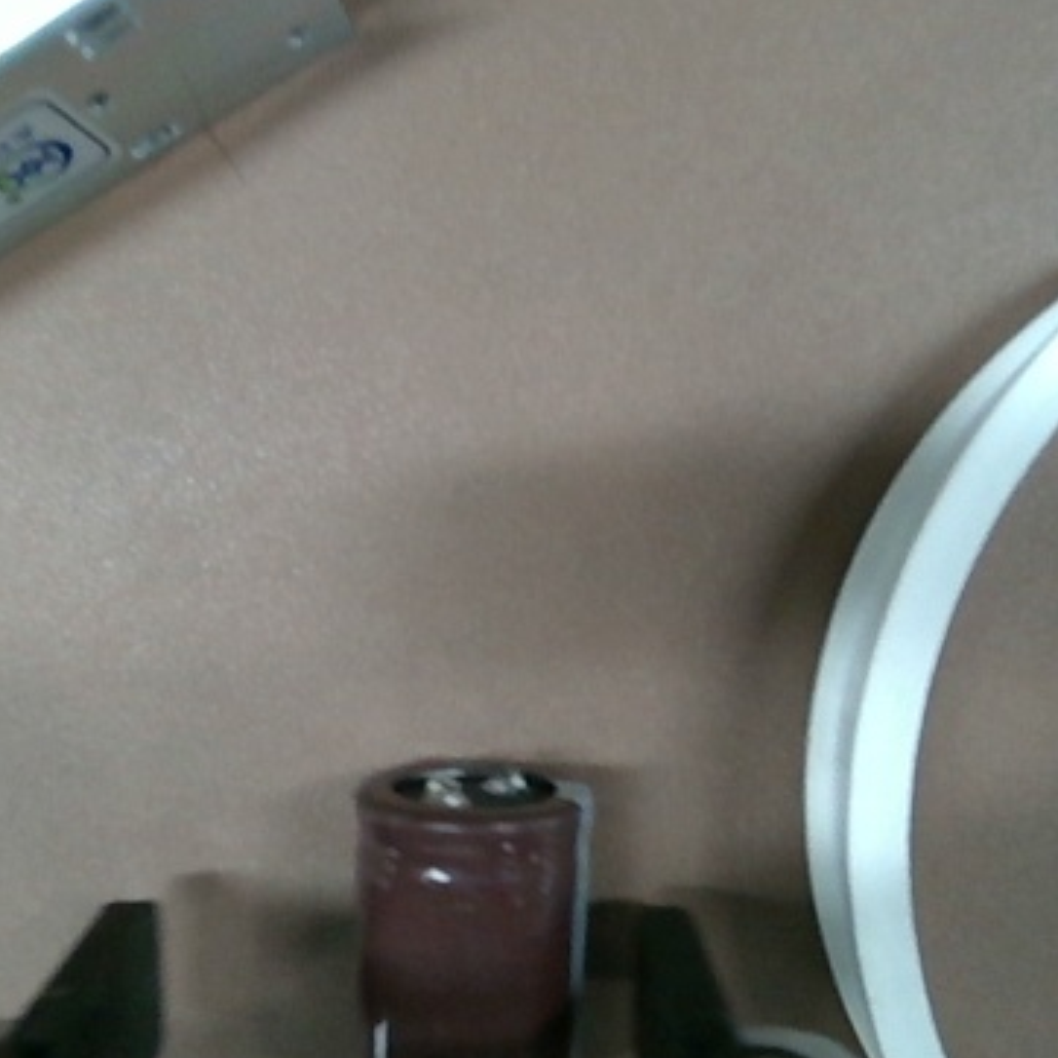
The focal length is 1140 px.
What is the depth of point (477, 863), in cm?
12.5
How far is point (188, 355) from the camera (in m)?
0.160
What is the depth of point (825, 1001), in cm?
15.5
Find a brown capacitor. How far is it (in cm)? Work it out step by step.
Pixel: (463, 977)
Endpoints: (363, 1006), (577, 1006)
Apparent size = 577 - 363 = 214 px
Real size ≈ 2.5 cm
Distance = focal length × real size / apparent size = 1140 × 2.5 / 214 = 13.3 cm
